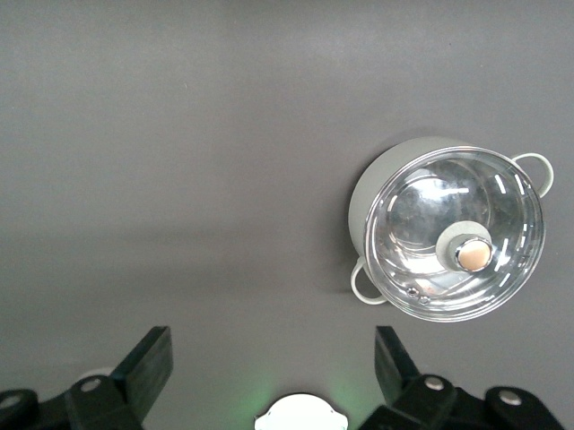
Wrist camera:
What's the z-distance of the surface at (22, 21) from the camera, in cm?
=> around 50.5 cm
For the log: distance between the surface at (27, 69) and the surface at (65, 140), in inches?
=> around 4.4 in
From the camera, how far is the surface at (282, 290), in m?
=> around 0.631 m
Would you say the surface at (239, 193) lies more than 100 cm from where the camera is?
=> no
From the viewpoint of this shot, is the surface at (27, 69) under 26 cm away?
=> no
